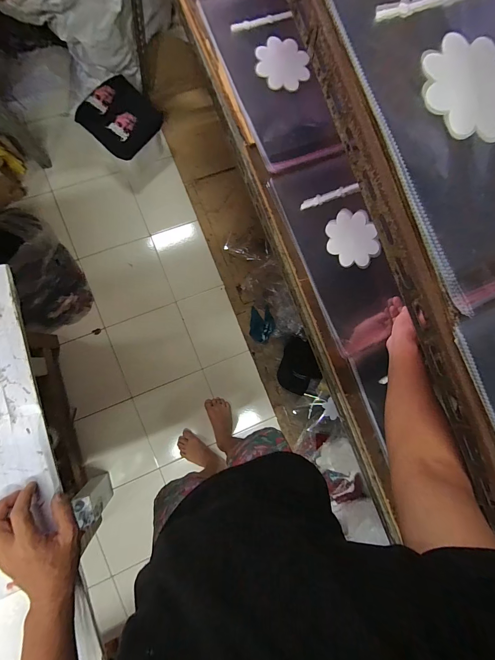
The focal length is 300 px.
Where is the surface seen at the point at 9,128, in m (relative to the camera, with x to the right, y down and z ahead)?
(-0.838, -0.707, 1.058)

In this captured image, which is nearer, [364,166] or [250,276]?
[364,166]

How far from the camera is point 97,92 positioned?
1139 millimetres

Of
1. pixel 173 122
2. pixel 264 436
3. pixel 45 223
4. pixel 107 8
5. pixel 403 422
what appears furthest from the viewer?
pixel 173 122

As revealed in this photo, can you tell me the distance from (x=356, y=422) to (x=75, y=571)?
1.670 ft

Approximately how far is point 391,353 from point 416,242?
0.890 ft

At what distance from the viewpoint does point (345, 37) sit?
0.986 ft

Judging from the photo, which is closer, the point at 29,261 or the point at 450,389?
the point at 450,389

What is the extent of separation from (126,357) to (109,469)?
1.496 feet

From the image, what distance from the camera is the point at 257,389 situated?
128.7cm

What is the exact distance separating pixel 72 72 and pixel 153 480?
171.1cm

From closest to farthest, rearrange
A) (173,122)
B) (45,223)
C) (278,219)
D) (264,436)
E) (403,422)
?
(403,422)
(278,219)
(264,436)
(45,223)
(173,122)

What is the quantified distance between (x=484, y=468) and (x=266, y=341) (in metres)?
0.969

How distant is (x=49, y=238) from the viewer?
1.132m

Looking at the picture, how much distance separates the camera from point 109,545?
1.143m

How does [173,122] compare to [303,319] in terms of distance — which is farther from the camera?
[173,122]

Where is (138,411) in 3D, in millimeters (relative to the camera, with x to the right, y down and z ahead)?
(-444, 329, 1222)

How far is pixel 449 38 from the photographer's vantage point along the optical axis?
32.6 cm

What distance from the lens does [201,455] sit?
3.989 feet

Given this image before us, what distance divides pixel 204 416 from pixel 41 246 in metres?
0.891

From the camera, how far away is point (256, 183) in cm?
62.9

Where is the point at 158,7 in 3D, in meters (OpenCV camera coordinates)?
(-0.307, -1.119, 1.043)

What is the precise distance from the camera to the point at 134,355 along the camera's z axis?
1.256 m
